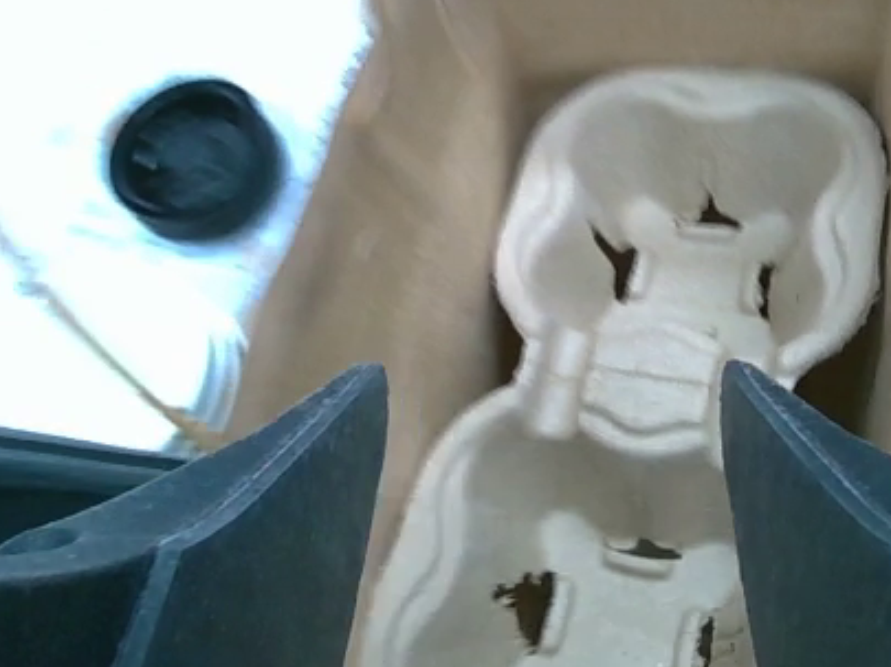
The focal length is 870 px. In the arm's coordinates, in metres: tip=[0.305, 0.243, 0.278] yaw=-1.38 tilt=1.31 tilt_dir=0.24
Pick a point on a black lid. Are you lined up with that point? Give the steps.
Black lid: at (194, 155)
Spot straight below the gripper: (611, 479)
Error right in the picture ~ -0.247 m
Error up in the picture ~ 0.214 m
Picture right, in the arm's axes = (cos(yaw), sin(yaw)) = (cos(-1.38), sin(-1.38)) = (0.190, -0.982)
Picture up, in the arm's axes = (-sin(yaw), cos(yaw)) = (0.982, 0.190)
Move = error right * picture right + error up * picture up = -0.247 * (0.190, -0.982) + 0.214 * (0.982, 0.190) = (0.163, 0.283) m
Goal = tip + move = (0.305, 0.243) + (0.163, 0.283) = (0.468, 0.526) m
Distance to move = sqrt(0.163**2 + 0.283**2) = 0.327 m
Lined up (within 0.02 m)? 0.327 >= 0.02, so no
